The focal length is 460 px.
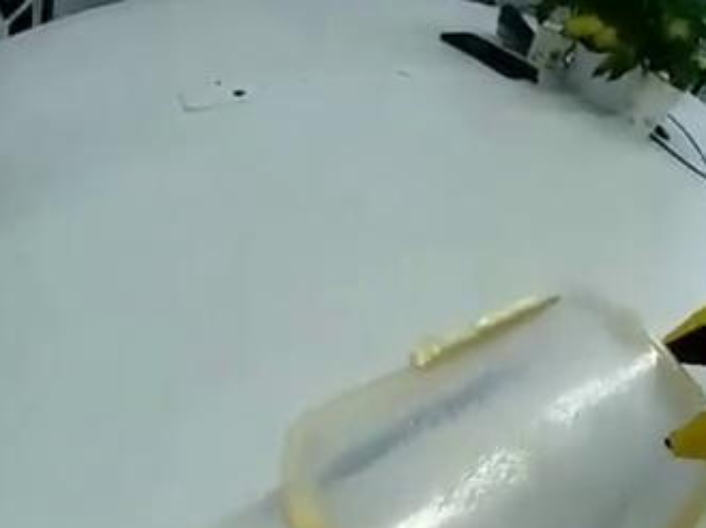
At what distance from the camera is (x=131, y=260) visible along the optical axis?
0.821ft

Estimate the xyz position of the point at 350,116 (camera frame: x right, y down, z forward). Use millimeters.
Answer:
(-7, -138, 412)

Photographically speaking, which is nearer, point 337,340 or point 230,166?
point 337,340

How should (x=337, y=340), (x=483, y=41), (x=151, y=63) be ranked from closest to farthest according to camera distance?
(x=337, y=340) < (x=151, y=63) < (x=483, y=41)

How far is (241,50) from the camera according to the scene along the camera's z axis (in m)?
0.508

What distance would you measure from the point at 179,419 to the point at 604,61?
704 millimetres

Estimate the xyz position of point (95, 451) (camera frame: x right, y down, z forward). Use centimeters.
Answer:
(-12.2, 7.3, 17.0)

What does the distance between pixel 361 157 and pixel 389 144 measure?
0.126 ft

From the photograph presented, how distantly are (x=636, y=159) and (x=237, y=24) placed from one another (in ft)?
1.961

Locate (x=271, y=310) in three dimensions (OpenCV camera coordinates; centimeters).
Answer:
(-4.4, 2.3, 24.0)

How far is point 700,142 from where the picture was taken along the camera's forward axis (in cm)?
79.0

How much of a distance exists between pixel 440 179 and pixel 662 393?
0.798 feet

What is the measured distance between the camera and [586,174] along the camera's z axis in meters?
0.445

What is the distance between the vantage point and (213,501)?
0.542 ft

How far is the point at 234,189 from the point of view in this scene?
307 millimetres

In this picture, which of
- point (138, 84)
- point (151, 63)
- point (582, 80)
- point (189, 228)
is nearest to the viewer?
point (189, 228)

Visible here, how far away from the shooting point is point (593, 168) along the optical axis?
46.3 centimetres

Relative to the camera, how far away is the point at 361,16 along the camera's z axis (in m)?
0.716

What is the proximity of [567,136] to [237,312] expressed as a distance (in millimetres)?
464

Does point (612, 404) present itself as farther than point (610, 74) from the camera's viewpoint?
No

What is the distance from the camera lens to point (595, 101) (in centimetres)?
64.2

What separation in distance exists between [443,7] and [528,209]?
0.805m

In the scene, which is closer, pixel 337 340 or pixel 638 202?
pixel 337 340
